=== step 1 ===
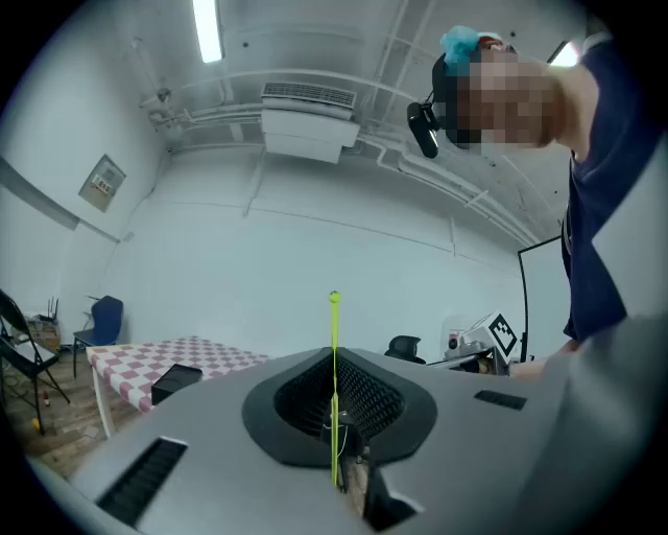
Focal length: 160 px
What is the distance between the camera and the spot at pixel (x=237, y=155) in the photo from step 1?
1.66 metres.

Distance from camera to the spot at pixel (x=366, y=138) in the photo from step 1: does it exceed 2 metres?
No

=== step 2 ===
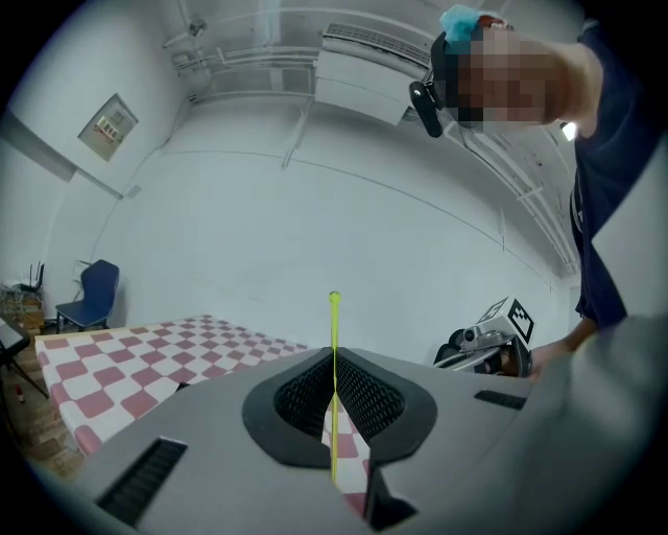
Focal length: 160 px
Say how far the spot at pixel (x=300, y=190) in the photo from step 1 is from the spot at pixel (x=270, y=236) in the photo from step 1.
Looks like 0.66 metres.

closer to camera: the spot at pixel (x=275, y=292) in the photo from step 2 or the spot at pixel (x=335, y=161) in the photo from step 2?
That's the spot at pixel (x=275, y=292) in the photo from step 2.

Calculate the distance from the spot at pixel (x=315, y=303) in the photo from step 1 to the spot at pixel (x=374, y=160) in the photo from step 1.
Approximately 2.12 metres.

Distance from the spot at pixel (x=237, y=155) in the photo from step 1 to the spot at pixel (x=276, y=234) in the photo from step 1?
I'd say 1.41 metres.

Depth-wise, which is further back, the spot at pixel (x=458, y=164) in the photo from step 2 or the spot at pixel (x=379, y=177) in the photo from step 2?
It's the spot at pixel (x=458, y=164) in the photo from step 2.

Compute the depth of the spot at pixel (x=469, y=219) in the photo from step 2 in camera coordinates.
1.33 metres.

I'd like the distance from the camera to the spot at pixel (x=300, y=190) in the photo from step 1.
I'd estimate 1.67 metres.

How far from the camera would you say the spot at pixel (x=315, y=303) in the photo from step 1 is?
I'd say 1.37 metres.

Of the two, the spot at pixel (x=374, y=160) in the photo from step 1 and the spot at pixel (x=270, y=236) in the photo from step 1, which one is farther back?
I think the spot at pixel (x=374, y=160) in the photo from step 1.

